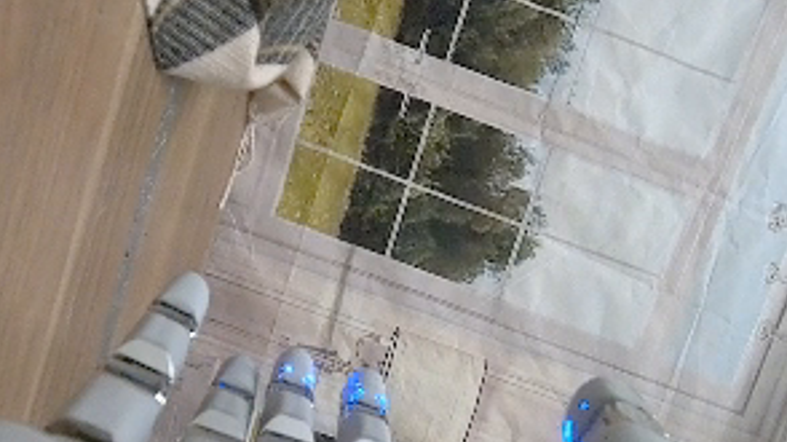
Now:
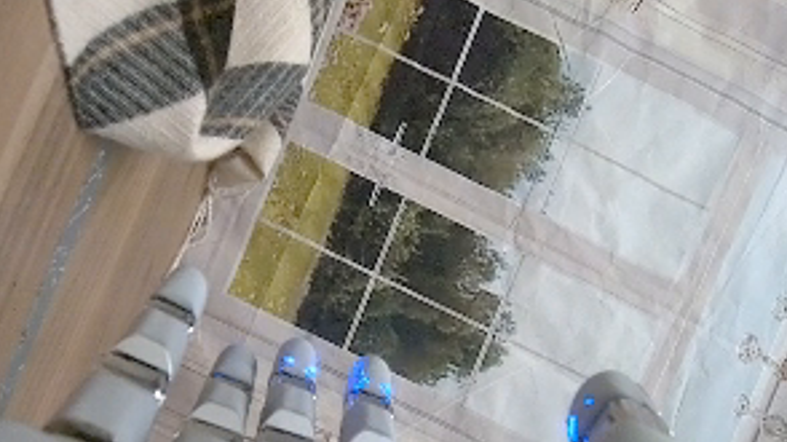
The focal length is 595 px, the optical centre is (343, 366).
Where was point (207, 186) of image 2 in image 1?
[249, 114]
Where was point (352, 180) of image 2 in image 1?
[381, 94]
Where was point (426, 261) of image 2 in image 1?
[458, 164]
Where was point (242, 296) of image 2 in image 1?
[288, 216]
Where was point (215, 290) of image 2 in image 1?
[263, 213]
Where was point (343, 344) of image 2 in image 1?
[385, 251]
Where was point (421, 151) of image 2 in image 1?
[446, 56]
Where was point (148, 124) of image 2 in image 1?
[213, 60]
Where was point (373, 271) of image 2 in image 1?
[408, 180]
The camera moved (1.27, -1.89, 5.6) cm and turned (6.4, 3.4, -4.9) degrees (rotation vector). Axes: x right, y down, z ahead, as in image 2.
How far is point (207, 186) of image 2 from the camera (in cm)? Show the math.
Same point in image 1: (249, 114)
Lens distortion: small, but non-square pixels can throw off triangulation
Estimated depth ≈ 54.5 cm
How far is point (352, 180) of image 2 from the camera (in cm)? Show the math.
Same point in image 1: (381, 94)
Lens distortion: small, but non-square pixels can throw off triangulation
Estimated depth ≈ 59.1 cm
